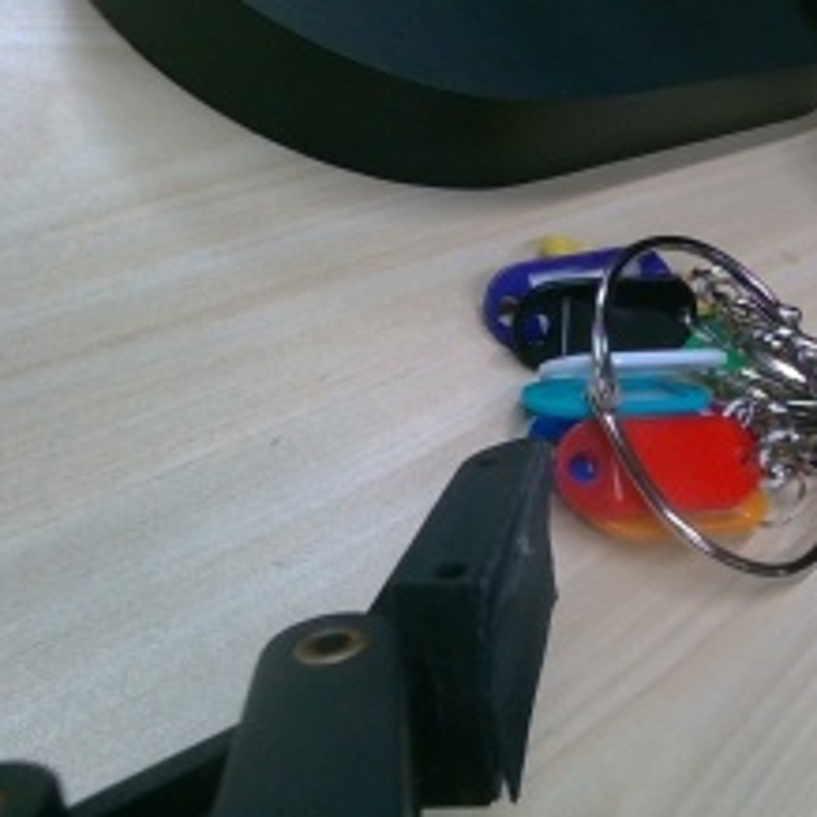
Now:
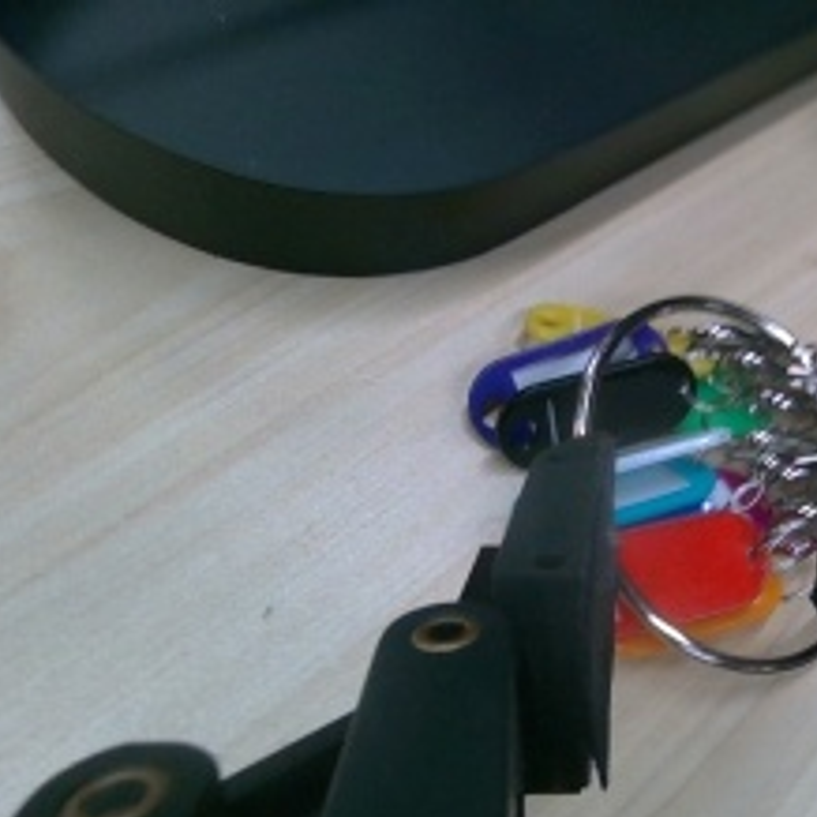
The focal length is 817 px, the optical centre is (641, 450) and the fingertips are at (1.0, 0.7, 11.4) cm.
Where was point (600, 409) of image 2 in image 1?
[612, 313]
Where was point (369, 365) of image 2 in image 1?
[392, 252]
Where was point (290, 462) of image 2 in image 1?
[311, 317]
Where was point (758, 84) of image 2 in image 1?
[749, 105]
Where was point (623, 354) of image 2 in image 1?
[633, 272]
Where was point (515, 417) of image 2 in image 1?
[529, 312]
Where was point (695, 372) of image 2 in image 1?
[695, 304]
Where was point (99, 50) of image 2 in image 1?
out of view
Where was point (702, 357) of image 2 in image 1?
[702, 292]
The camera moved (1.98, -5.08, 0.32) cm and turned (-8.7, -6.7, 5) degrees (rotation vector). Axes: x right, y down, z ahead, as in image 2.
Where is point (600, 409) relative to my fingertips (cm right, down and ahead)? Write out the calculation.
In image 1: (612, 313)
Lens distortion: small
Without the rotation = (612, 313) rotated by (8.7, 6.7, -5) degrees = (691, 180)
Parallax in y = 180 - 409 = -229 px
Pixels from centre = 180 - 450 = -270 px
Depth = (focal length × move down - pixels from centre × move ahead) / parallax = (817 × (-5.08) - (-270) × 0.32) / (-229) = (-4150.36 - (-86.4)) / (-229) = -4063.96 / (-229) = 17.7 cm
Right of the camera = (x - centre x) × depth / focal length = (600 - 641) × 17.7 / 817 = -0.9 cm
Down from the camera = (y - centre y) × depth / focal length = (409 - 450) × 17.7 / 817 = -0.9 cm
From the fingertips = (right, down, depth) - fingertips = (-0.9, -0.9, 17.7) - (1.0, 0.7, 11.4) = (-1.9, -1.6, 6.3) cm
Between the fingers? no
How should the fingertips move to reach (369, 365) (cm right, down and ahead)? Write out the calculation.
In image 1: (392, 252)
Lens distortion: small
Without the rotation = (392, 252) rotated by (8.7, 6.7, -5) degrees = (462, 142)
Parallax in y = 142 - 365 = -223 px
Pixels from centre = 142 - 450 = -308 px
Depth = (focal length × move down - pixels from centre × move ahead) / parallax = (817 × (-5.08) - (-308) × 0.32) / (-223) = (-4150.36 - (-98.56)) / (-223) = -4051.8 / (-223) = 18.2 cm
Right of the camera = (x - centre x) × depth / focal length = (369 - 641) × 18.2 / 817 = -6.1 cm
Down from the camera = (y - centre y) × depth / focal length = (365 - 450) × 18.2 / 817 = -1.9 cm
From the fingertips = (right, down, depth) - fingertips = (-6.1, -1.9, 18.2) - (1.0, 0.7, 11.4) = (-7.1, -2.6, 6.8) cm
Between the fingers? no
